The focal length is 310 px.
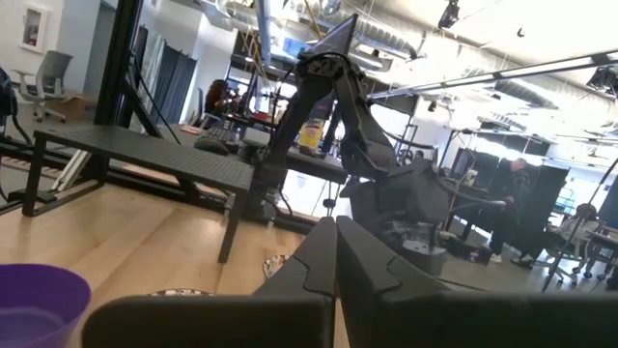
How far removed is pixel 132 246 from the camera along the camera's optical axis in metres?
0.493

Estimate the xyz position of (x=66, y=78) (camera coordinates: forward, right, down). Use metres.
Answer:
(3.809, -2.918, -1.192)

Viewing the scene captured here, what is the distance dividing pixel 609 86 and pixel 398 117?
7.326ft

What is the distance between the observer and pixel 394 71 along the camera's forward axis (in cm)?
454.9

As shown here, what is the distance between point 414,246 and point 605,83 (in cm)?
425.8

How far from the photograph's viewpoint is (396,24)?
3.891 meters

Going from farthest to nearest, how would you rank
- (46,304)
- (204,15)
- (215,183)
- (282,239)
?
(204,15) → (282,239) → (215,183) → (46,304)

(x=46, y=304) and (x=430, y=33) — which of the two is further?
(x=430, y=33)

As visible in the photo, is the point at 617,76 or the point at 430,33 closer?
the point at 617,76

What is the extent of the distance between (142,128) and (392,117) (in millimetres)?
4233

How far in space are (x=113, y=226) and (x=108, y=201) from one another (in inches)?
4.45

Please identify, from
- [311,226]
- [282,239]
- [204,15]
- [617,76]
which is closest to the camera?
[282,239]

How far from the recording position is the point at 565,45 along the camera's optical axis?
10.873ft

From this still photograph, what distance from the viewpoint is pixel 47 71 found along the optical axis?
3.524m

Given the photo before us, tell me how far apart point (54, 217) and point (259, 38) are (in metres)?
4.315

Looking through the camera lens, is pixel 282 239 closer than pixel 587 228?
Yes

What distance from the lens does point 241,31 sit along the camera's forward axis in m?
4.504

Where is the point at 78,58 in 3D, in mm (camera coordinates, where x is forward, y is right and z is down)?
(3852, -2797, -1455)

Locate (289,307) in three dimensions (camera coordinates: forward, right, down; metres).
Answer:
(0.035, -0.002, 0.015)

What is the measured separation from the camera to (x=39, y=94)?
140.45 inches

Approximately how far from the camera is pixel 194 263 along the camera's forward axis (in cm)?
50.1

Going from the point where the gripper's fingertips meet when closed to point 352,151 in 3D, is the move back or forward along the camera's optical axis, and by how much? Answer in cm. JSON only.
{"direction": "forward", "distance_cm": 33.0}

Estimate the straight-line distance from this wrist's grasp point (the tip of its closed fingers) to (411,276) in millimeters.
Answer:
45

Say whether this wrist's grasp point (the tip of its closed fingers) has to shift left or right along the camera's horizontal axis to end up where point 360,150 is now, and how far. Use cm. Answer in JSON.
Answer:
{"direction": "right", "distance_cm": 6.4}

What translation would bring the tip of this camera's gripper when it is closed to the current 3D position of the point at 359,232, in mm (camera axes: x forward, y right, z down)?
(-18, 5, -2)

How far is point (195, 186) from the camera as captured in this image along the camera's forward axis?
76.2 centimetres

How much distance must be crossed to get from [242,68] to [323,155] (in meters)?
3.673
